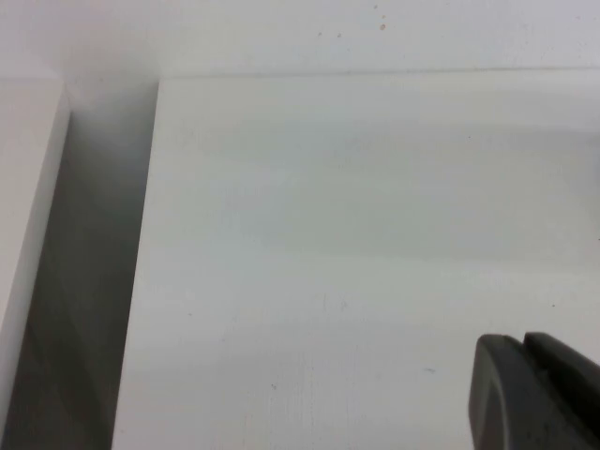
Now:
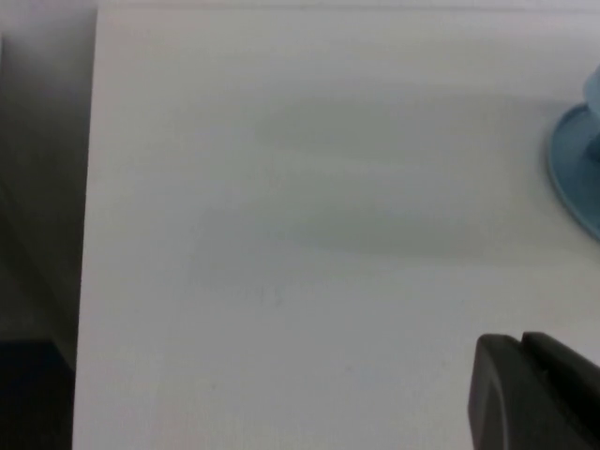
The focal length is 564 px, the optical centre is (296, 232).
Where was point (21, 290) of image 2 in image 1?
[60, 399]
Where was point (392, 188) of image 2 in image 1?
[457, 205]
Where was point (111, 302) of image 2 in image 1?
[164, 305]
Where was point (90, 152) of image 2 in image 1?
[147, 182]
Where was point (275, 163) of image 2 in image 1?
[331, 187]
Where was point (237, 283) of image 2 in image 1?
[299, 288]
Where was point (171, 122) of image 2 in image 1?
[226, 158]
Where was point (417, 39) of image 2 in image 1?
[463, 93]
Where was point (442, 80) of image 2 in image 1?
[493, 121]
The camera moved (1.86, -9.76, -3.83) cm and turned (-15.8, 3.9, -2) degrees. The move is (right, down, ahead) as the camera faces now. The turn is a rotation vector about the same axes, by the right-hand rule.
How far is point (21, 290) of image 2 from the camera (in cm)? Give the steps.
In image 1: (60, 399)
Lens distortion: small
Corrected for the turn = (60, 399) rotated by (15.8, -3.9, 2) degrees = (21, 233)
Disparity in y = 233 - 290 = -57 px
Pixels from centre = 233 - 232 = 1 px
Depth = (focal length · move down - pixels from centre · move ahead) / disparity = (564 · (-9.76) - 1 · (-3.83)) / (-57) = (-5504.64 - (-3.83)) / (-57) = -5500.81 / (-57) = 96.5 cm
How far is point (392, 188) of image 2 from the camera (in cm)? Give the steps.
In image 1: (457, 205)
Lens distortion: small
Corrected for the turn = (457, 205) rotated by (15.8, -3.9, 2) degrees = (427, 50)
Disparity in y = 50 - 188 = -138 px
Pixels from centre = 50 - 232 = -182 px
Depth = (focal length · move down - pixels from centre · move ahead) / disparity = (564 · (-9.76) - (-182) · (-3.83)) / (-138) = (-5504.64 - 697.06) / (-138) = -6201.7 / (-138) = 44.9 cm
